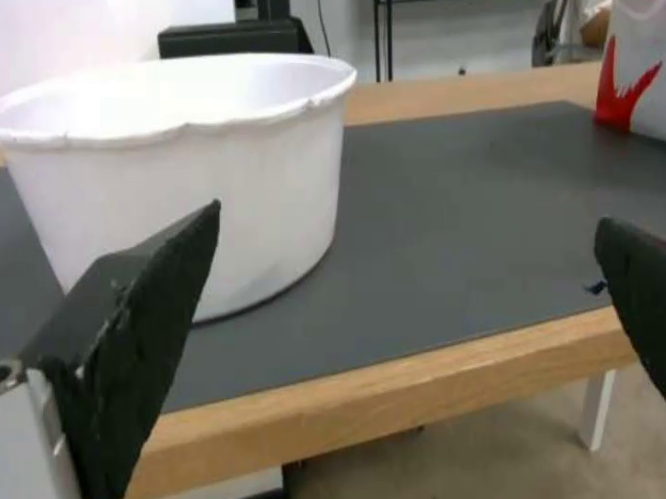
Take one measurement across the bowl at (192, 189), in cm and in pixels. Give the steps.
Physical size: about 17.9 cm
Edge pixels: (24, 204), (339, 177)
Size in the image = sqrt((339 - 24)^2 + (204 - 177)^2) = 316 px
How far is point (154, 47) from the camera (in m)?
0.753
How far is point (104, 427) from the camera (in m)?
0.077
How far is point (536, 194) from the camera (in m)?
0.398
